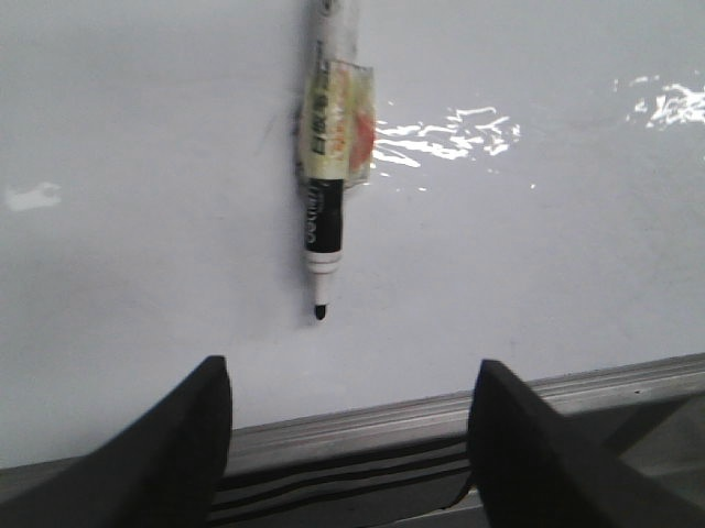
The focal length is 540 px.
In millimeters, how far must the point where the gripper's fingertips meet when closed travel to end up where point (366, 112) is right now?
118

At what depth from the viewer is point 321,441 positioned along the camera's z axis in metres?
0.24

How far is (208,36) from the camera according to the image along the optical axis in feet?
0.66

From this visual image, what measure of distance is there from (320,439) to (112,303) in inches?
4.15

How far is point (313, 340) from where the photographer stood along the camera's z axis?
0.763 feet

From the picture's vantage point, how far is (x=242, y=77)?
20.6 centimetres

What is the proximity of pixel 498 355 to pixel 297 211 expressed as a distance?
111mm

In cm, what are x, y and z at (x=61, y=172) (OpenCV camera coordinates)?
(-11.0, -2.6, 20.7)

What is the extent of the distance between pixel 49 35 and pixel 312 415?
18.1 cm

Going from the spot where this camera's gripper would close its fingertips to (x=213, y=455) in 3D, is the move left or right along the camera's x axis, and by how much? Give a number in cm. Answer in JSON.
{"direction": "left", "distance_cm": 2.5}

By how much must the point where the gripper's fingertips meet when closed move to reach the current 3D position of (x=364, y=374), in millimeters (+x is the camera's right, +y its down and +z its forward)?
(5, 25, 122)

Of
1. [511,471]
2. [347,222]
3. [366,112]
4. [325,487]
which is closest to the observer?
[511,471]

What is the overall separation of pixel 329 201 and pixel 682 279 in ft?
0.55

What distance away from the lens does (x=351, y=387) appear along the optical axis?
240 mm

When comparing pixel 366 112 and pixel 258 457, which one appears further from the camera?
pixel 258 457

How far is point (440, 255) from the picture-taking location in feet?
0.76

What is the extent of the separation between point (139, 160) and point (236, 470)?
0.447ft

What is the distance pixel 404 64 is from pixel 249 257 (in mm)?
99

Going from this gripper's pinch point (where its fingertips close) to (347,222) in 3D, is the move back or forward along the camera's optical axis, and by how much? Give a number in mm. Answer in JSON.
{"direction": "forward", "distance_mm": 106}

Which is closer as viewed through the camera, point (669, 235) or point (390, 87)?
point (390, 87)

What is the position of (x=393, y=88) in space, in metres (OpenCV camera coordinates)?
(0.016, -0.060, 0.213)

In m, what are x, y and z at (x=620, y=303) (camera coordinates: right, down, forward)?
(0.120, 0.027, 0.245)

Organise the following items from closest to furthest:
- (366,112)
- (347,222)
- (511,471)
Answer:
(511,471), (366,112), (347,222)

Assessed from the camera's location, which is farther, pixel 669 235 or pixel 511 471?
pixel 669 235

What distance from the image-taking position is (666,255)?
243 millimetres

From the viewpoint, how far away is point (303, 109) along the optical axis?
0.19 m

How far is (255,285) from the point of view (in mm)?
224
